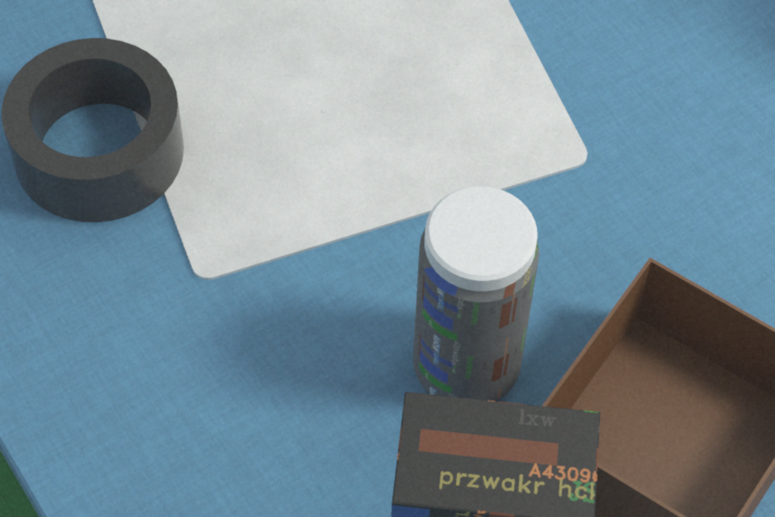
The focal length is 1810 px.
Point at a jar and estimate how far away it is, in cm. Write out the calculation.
Pixel: (474, 293)
Edges: (417, 285), (531, 298)
Span in pixels = √((531 − 417)² + (298 − 285)²) = 115 px
Real span ≈ 6.3 cm
Depth = focal length × real span / span in pixels = 1810 × 6.3 / 115 = 99.2 cm
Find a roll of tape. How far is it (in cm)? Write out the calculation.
Pixel: (81, 86)
Edges: (71, 41), (119, 218)
Span in pixels = √((119 − 71)² + (218 − 41)²) = 183 px
Real span ≈ 11.9 cm
Depth = focal length × real span / span in pixels = 1810 × 11.9 / 183 = 117.7 cm
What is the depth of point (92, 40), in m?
1.156
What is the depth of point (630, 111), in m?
1.197
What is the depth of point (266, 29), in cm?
122.4
